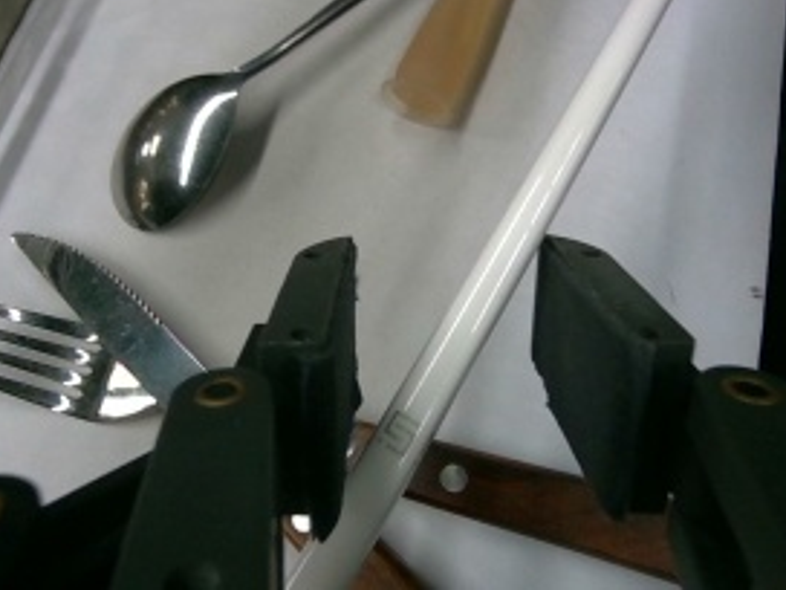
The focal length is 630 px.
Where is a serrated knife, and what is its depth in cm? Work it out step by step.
Pixel: (137, 336)
Endpoints: (87, 326), (126, 287)
Size in the image = sqrt((126 - 87)**2 + (326 - 287)**2) = 55 px
True size ~ 1.4 cm
Depth = focal length * true size / size in the image = 630 * 1.4 / 55 = 16.0 cm
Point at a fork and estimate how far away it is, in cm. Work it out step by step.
Pixel: (41, 360)
Endpoints: (25, 398), (54, 319)
Size in the image = sqrt((54 - 25)**2 + (398 - 319)**2) = 84 px
True size ~ 2.2 cm
Depth = focal length * true size / size in the image = 630 * 2.2 / 84 = 16.5 cm
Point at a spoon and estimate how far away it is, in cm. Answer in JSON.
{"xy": [171, 148], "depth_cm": 18.1}
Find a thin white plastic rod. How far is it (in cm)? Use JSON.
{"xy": [377, 481], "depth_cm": 7.2}
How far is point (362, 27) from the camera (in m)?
0.199
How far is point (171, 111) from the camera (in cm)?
18.3
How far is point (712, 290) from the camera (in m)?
0.154
